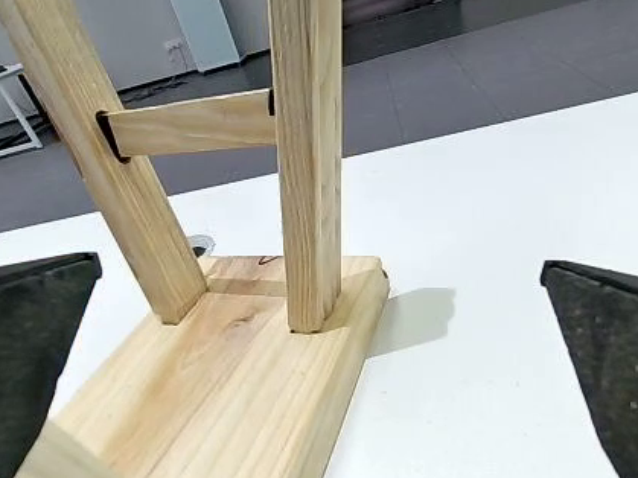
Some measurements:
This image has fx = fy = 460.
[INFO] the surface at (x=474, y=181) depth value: 37.0 centimeters
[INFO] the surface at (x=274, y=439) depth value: 21.0 centimeters
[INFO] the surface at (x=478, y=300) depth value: 25.5 centimeters
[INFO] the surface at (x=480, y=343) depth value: 23.1 centimeters
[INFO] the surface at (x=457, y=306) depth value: 25.4 centimeters
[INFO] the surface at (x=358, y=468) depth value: 19.3 centimeters
